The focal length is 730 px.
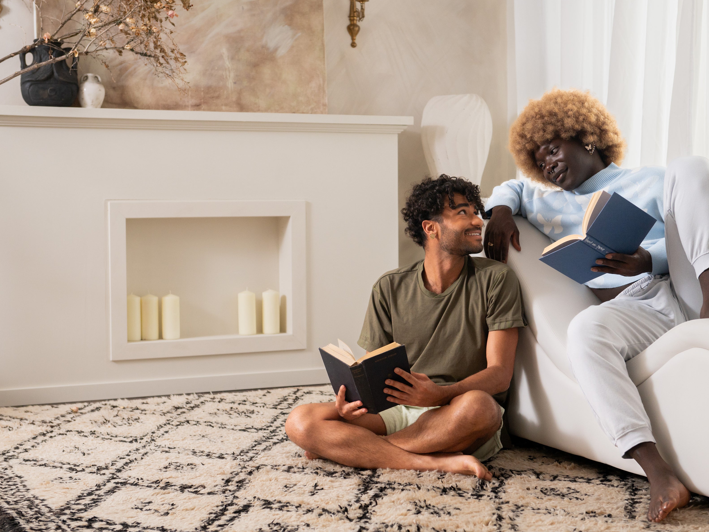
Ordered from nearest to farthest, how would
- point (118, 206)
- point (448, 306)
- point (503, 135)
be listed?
point (448, 306) < point (118, 206) < point (503, 135)

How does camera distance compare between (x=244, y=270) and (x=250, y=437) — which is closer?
(x=250, y=437)

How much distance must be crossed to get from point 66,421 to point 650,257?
6.31 ft

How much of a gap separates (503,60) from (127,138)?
6.37ft

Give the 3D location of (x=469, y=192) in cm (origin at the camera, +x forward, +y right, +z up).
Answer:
(208, 33, 21)

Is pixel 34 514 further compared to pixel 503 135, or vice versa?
pixel 503 135

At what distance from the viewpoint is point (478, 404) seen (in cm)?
179

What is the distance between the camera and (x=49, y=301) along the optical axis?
112 inches

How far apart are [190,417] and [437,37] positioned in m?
2.25

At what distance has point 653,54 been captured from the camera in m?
2.64

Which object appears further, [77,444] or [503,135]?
[503,135]

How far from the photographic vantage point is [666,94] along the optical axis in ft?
8.63

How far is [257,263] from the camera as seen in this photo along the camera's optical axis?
329cm

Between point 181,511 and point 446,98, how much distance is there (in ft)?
7.79

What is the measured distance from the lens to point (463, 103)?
3379mm

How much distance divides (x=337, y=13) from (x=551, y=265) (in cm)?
213

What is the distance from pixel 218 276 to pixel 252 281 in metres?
0.15

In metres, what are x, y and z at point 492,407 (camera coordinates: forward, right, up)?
(1.81, 0.34, -0.35)

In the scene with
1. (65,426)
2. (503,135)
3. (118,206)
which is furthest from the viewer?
(503,135)

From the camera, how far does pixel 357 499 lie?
1.63 metres

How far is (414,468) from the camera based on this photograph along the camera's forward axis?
183 cm

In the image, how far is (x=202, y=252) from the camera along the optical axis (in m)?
3.24

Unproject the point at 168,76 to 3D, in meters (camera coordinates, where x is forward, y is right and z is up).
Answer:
(3.18, -0.80, 0.82)
